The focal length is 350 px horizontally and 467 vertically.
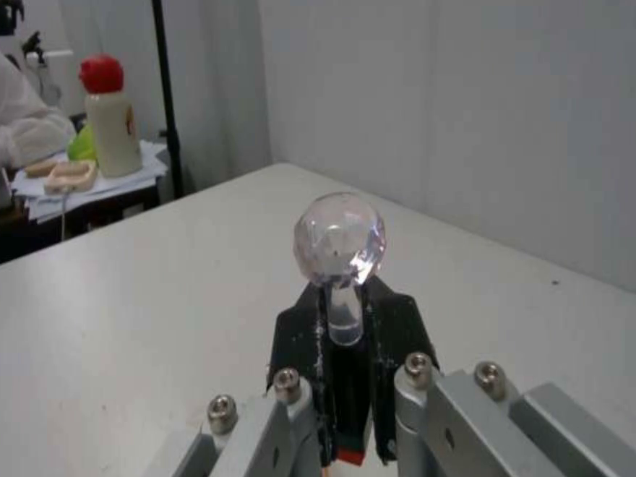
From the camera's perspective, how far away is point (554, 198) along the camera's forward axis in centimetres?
33.4

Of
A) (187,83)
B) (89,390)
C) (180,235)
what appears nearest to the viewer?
(89,390)

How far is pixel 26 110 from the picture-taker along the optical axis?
88.5 cm

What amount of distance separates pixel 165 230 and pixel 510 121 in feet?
1.351

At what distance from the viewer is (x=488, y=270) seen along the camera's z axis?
1.179 feet

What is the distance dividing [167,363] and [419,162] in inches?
12.69

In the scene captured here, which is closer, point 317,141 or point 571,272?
point 571,272

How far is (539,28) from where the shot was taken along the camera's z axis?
0.305 m

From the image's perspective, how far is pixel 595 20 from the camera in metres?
0.276

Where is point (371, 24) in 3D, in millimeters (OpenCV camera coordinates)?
(65, -194, 425)

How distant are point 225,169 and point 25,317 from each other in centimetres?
55.8

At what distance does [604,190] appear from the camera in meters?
0.303

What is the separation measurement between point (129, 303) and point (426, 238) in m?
0.324

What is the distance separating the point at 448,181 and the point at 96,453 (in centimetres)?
38.3

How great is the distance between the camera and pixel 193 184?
1.016 metres

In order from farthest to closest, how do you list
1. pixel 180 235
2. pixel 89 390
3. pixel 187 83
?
1. pixel 187 83
2. pixel 180 235
3. pixel 89 390

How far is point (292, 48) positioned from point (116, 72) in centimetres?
40.6

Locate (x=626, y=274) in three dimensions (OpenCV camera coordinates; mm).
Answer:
(279, 24, 308)

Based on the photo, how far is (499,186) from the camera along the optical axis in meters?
0.369

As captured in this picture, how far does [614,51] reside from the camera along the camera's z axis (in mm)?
272

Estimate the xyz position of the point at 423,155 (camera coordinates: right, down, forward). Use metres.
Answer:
(0.129, -0.076, 0.424)

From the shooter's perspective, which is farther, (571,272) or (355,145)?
(355,145)

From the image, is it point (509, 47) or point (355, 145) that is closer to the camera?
point (509, 47)
